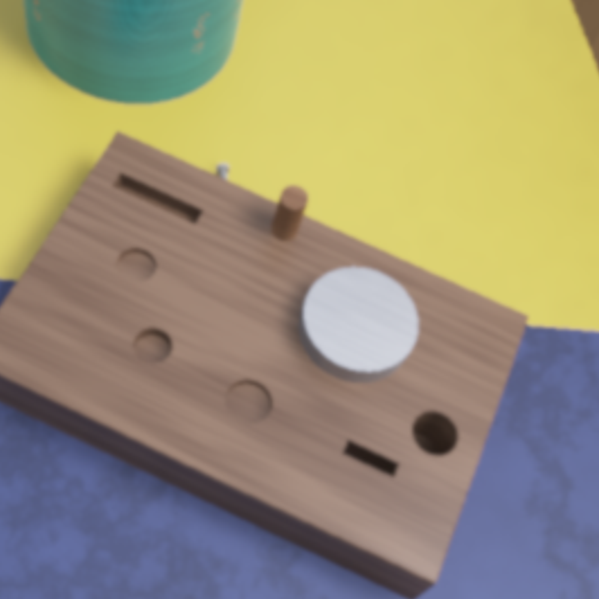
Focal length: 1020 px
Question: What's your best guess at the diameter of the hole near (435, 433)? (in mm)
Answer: 16 mm

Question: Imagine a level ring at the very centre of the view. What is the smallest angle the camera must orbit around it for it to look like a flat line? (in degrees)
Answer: 60°

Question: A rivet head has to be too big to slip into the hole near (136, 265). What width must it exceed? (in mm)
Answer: 14 mm

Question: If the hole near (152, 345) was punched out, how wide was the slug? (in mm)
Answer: 14 mm

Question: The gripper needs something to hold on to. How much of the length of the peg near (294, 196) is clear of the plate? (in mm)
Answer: 22 mm

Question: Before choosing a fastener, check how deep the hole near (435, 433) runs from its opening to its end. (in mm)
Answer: 23 mm

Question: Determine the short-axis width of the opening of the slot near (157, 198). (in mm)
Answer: 7 mm

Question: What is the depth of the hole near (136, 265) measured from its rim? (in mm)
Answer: 4 mm

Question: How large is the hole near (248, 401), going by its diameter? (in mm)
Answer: 16 mm

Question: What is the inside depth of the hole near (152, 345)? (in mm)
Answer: 6 mm

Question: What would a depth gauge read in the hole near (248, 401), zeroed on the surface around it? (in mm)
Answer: 4 mm

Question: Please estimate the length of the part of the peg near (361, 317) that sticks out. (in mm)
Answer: 10 mm

